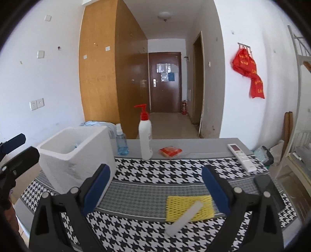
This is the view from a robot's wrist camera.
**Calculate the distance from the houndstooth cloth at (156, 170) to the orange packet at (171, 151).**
The vector from the houndstooth cloth at (156, 170) to the orange packet at (171, 151) has a length of 3.9 inches.

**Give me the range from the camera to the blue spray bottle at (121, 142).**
In this image, the depth of the blue spray bottle at (121, 142) is roughly 17.6 inches.

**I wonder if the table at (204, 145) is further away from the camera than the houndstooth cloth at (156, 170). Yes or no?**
Yes

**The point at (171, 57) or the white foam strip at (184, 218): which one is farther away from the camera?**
Between the point at (171, 57) and the white foam strip at (184, 218), the greater distance from the camera belongs to the point at (171, 57).

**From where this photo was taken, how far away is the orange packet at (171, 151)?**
The estimated depth of the orange packet at (171, 151) from the camera is 17.2 inches.

